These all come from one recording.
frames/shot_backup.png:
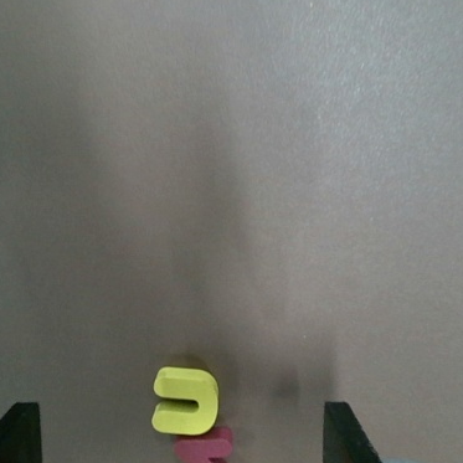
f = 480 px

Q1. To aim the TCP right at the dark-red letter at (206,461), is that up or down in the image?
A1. down

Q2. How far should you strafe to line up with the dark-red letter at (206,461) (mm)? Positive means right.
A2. +8

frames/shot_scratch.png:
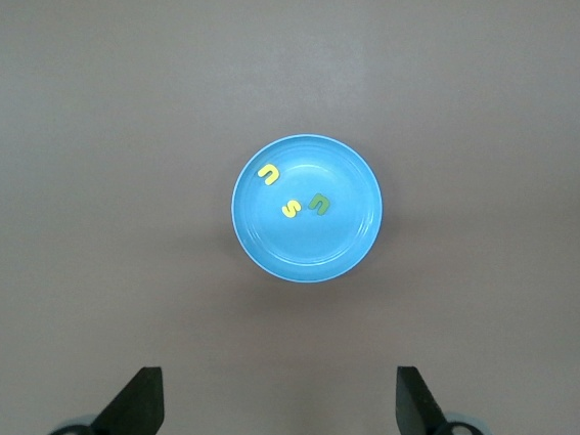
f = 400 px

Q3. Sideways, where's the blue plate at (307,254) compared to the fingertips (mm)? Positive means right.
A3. +12

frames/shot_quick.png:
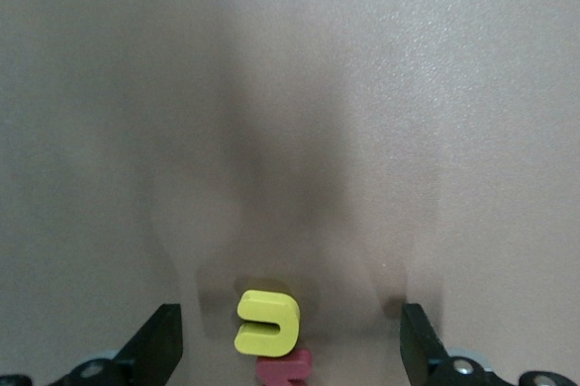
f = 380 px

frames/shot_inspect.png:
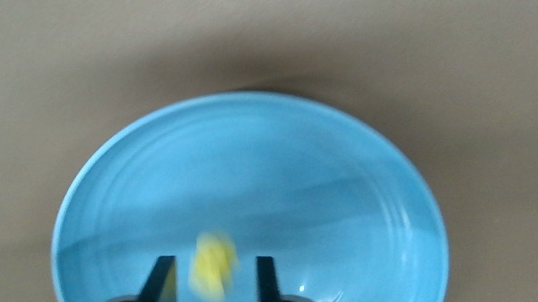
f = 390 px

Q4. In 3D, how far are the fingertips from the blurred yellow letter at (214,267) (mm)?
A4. 45

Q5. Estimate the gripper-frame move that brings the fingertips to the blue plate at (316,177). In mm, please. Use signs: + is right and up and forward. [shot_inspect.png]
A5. +49, +36, +34

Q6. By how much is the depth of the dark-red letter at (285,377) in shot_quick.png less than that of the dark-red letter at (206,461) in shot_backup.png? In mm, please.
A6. 31

